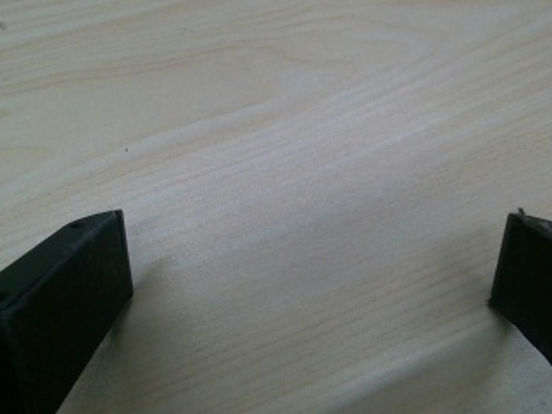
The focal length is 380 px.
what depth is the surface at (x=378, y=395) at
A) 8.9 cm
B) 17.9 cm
A)
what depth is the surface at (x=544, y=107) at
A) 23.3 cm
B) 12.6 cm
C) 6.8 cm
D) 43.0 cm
B)
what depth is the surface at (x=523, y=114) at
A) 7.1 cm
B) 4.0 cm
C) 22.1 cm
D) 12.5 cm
D)
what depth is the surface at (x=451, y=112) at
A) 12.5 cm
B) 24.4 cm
A)
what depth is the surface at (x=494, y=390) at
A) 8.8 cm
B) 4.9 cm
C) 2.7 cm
A)
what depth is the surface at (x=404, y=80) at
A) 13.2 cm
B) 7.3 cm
A)
